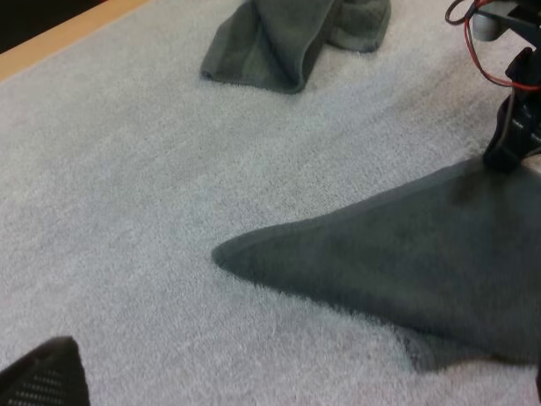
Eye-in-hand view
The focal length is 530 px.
Q1. need distance the spot at <402, 370> to the spot at <390, 49>
Give it in centimeters.
A1. 33.3 cm.

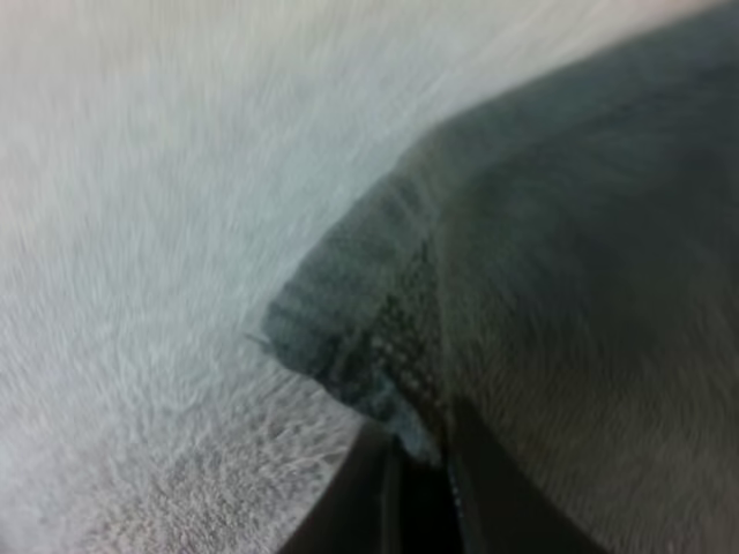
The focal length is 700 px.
Q2. need distance the spot at <209, 319> to the spot at <201, 379>
Give it in centimeters.
A2. 2.9 cm.

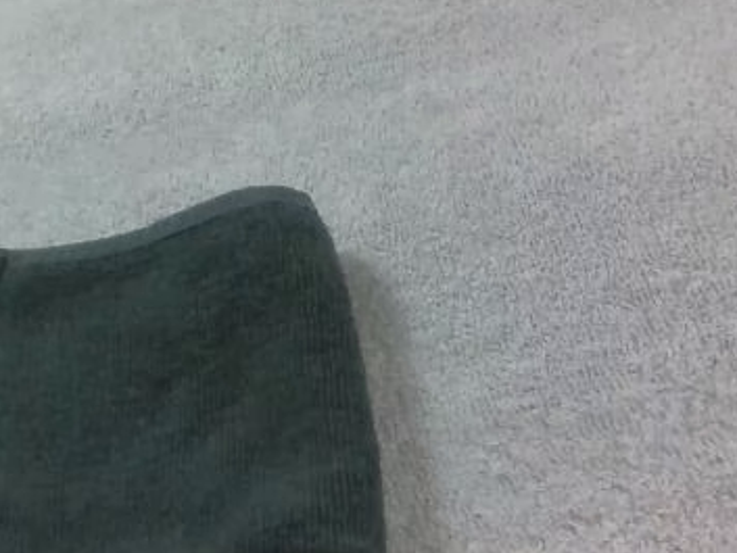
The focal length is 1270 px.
Q3. need distance the spot at <226, 15> to the spot at <78, 205>
Give it in centimeters.
A3. 12.1 cm.

